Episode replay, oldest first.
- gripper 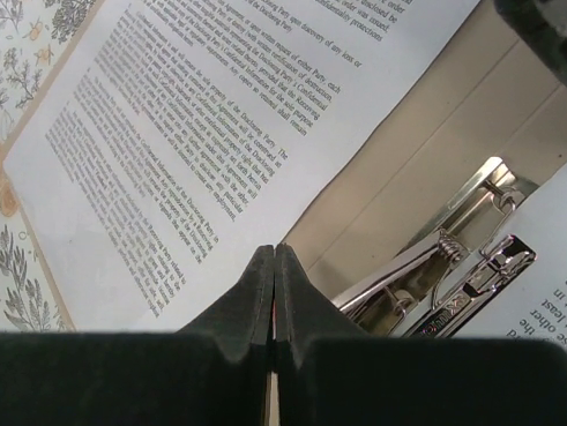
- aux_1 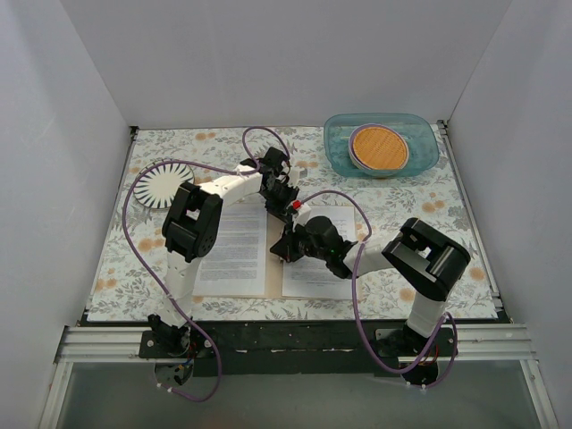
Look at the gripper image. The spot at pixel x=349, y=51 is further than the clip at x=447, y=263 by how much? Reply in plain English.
32 mm farther.
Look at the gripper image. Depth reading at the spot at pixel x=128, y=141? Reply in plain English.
The camera is 249 mm from the spot at pixel x=128, y=141.
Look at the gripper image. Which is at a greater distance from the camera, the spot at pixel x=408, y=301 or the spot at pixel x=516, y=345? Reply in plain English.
Farther: the spot at pixel x=408, y=301
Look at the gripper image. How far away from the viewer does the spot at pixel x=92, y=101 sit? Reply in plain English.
Roughly 273 mm from the viewpoint.
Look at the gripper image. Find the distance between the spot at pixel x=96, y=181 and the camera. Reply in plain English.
About 258 mm from the camera.
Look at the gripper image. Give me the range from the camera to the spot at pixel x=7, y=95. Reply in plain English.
The camera is 332 mm from the spot at pixel x=7, y=95.
